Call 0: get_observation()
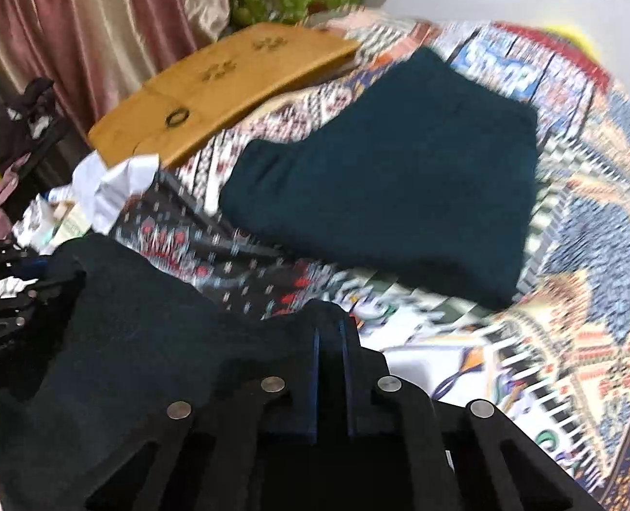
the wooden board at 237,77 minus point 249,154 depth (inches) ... 6.7
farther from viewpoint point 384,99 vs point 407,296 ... point 384,99
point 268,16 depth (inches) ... 41.2
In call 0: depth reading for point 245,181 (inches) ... 10.4
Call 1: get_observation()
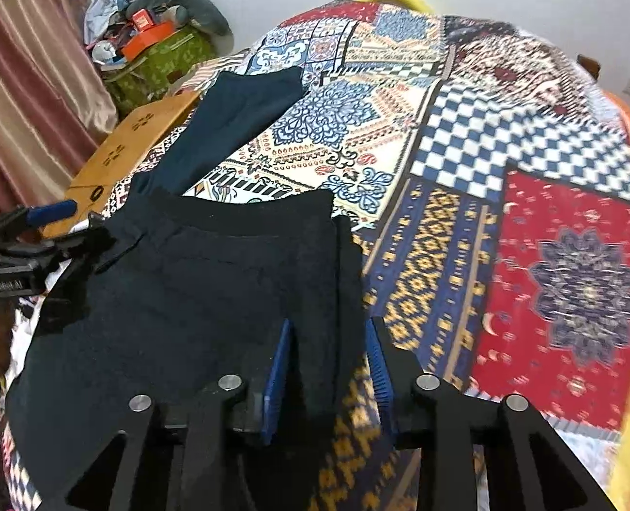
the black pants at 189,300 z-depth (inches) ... 6.4
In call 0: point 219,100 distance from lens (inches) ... 16.2
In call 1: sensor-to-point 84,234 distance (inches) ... 6.8
